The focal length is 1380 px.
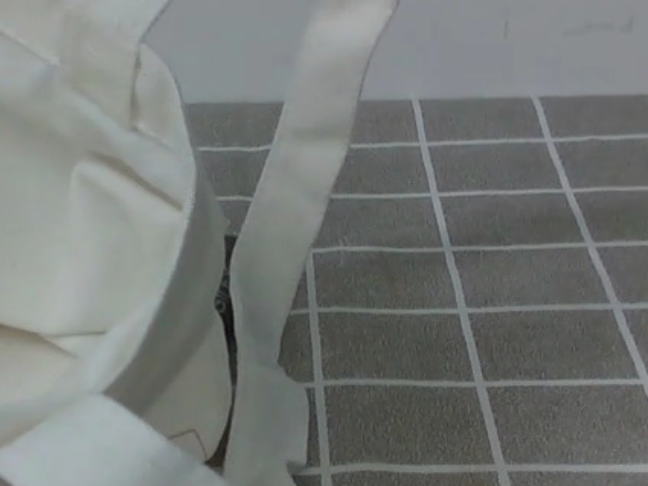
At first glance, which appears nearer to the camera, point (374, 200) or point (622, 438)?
point (622, 438)

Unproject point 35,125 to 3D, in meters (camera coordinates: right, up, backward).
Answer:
(-0.080, 0.033, -0.381)

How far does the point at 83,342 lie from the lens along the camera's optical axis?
1.304ft

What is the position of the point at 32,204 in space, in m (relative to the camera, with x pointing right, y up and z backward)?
(-0.083, 0.011, -0.393)

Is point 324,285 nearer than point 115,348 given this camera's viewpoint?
No

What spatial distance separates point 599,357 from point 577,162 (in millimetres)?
131

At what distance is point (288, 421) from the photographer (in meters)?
0.40

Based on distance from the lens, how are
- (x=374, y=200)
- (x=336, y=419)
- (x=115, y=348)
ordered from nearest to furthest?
(x=115, y=348), (x=336, y=419), (x=374, y=200)

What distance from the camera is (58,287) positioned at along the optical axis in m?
0.40

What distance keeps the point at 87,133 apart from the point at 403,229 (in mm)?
168

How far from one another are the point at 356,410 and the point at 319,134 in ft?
0.29

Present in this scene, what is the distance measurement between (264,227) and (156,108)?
100 mm

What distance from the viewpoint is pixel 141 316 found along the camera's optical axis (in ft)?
0.96

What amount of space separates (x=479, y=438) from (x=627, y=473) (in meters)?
0.04

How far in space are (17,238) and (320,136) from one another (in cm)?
10.2

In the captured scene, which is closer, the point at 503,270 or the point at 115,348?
the point at 115,348

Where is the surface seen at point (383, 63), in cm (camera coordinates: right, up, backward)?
(2.5, 7.7, -61.7)

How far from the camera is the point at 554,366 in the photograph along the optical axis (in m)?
0.45

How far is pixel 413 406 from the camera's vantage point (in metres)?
0.42

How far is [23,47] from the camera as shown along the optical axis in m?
0.37

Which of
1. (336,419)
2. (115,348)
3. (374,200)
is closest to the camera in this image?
(115,348)

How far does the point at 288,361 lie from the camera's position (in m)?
0.44

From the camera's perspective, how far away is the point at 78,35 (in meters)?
0.35
